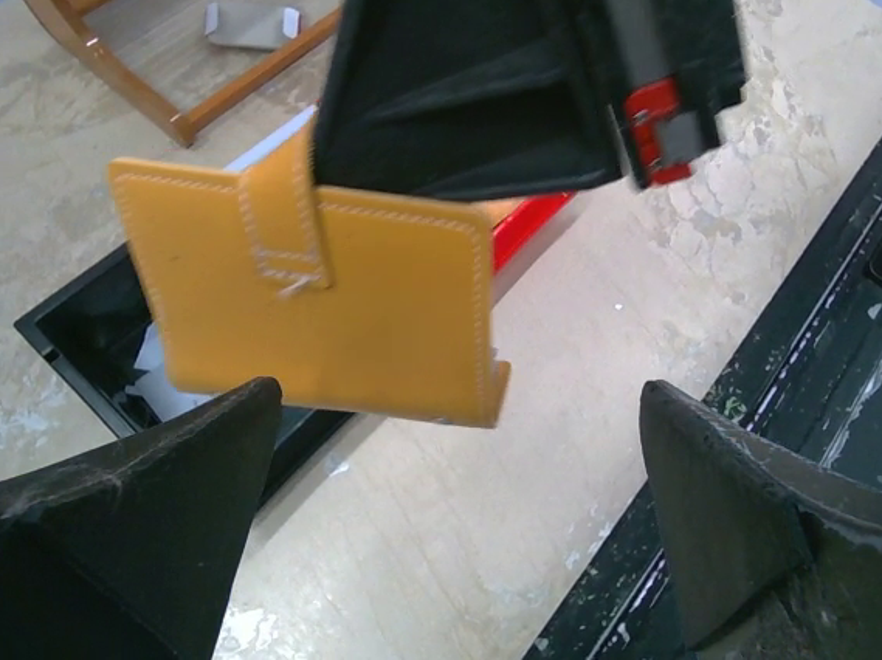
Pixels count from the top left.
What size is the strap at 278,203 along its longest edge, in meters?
0.036 meters

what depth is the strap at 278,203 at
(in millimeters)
145 millimeters

